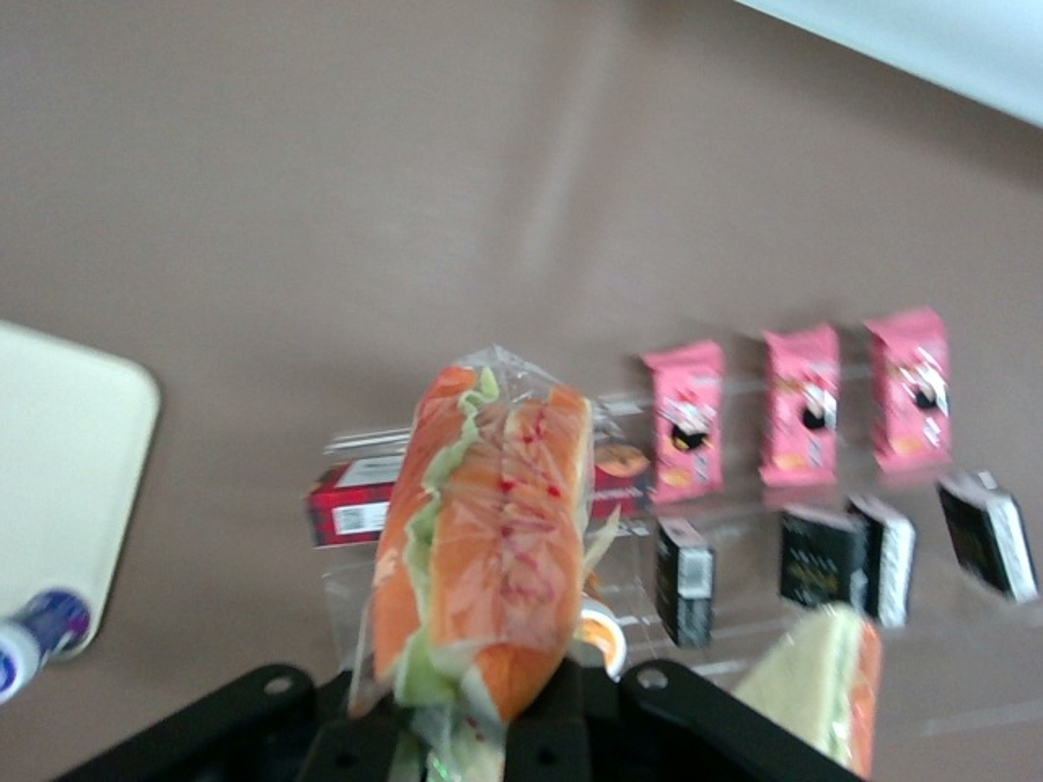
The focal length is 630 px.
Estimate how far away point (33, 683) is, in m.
0.547
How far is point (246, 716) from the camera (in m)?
0.096
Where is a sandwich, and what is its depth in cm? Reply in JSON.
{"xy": [476, 603], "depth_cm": 11.1}
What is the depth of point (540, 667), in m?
0.104
